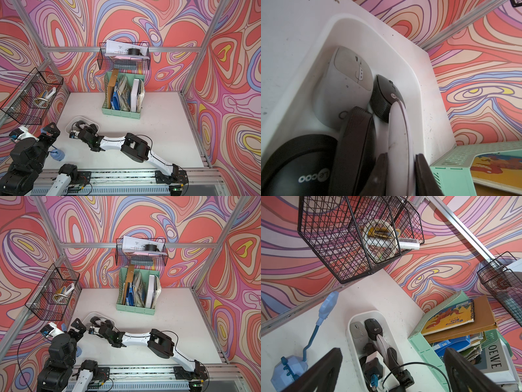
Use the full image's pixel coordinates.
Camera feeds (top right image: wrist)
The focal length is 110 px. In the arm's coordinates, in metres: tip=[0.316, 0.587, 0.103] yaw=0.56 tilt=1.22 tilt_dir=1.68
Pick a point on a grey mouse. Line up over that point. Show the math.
Grey mouse: at (347, 81)
Where the gripper would land: (353, 162)
Error right in the image ~ -0.051 m
Error up in the image ~ 0.070 m
Image right, in the arm's axes = (cos(yaw), sin(yaw)) = (cos(0.56), sin(0.56)) = (0.847, 0.531)
Image up, in the arm's axes = (-sin(yaw), cos(yaw)) = (-0.531, 0.847)
Move = error right * image right + error up * image up = -0.051 * (0.847, 0.531) + 0.070 * (-0.531, 0.847) = (-0.080, 0.032) m
Target = tip + move = (0.316, 0.587) + (-0.080, 0.032) = (0.236, 0.619) m
Distance to move = sqrt((-0.080)**2 + 0.032**2) = 0.086 m
Already lined up (within 0.02 m)? 0.086 >= 0.02, so no
